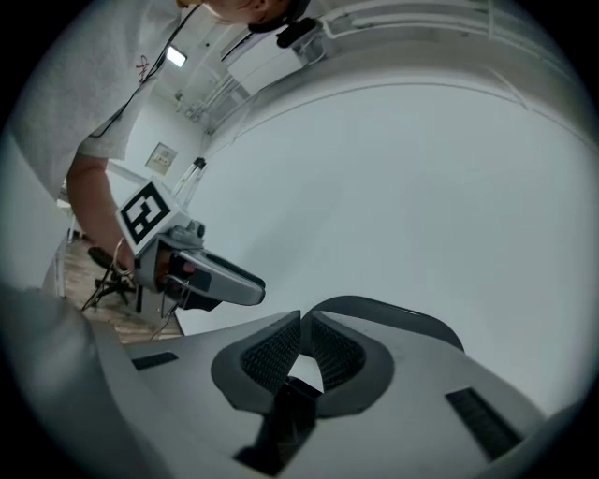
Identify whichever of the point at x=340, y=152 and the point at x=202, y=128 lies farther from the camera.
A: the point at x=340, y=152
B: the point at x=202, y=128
B
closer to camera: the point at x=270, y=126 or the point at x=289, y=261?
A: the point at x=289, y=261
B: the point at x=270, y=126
A
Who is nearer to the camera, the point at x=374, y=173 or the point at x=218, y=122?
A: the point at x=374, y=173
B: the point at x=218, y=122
A
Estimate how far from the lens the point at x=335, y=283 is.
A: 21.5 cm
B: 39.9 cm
B
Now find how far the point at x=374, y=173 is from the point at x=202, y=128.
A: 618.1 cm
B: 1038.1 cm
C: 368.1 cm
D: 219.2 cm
C
